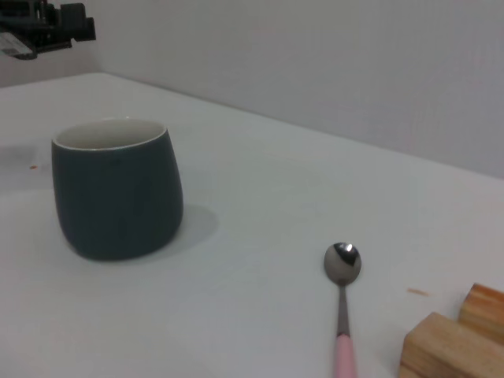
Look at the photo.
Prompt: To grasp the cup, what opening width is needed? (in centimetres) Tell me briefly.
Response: Looks like 9.0 centimetres.

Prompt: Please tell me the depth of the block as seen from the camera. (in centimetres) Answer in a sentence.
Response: I'd estimate 23.0 centimetres.

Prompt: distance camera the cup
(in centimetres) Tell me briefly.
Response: Roughly 32.8 centimetres.

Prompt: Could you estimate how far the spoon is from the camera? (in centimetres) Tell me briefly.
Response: About 32.1 centimetres.

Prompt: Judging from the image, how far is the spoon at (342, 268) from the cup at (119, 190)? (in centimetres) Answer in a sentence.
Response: It comes to 16.1 centimetres.

